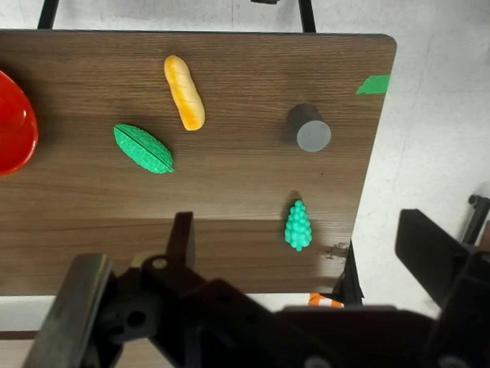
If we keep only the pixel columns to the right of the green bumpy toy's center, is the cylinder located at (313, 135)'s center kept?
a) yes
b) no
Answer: a
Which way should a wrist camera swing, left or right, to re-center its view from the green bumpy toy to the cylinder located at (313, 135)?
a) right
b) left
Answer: a
